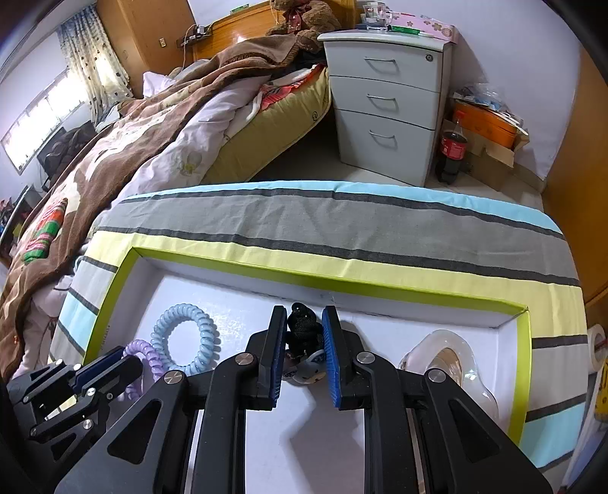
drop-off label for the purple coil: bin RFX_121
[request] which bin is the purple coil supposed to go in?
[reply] bin RFX_121
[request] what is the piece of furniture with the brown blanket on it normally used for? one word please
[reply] sleeping
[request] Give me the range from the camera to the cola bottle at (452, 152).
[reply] Roughly 0.667 m from the viewpoint.
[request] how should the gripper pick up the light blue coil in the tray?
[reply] pinch it gently on one side of the ring and lift slowly, since the coil looks springy and could stretch.
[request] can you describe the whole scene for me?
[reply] a black gripper with blue pads is over a shallow white tray with a green rim, which sits on a striped cloth and holds a few small items, including coiled bands. behind it is a bedroom with an unmade bed, a teddy bear and a pale set of drawers. there's also a dark bottle with a red label on the floor next to some boxes.
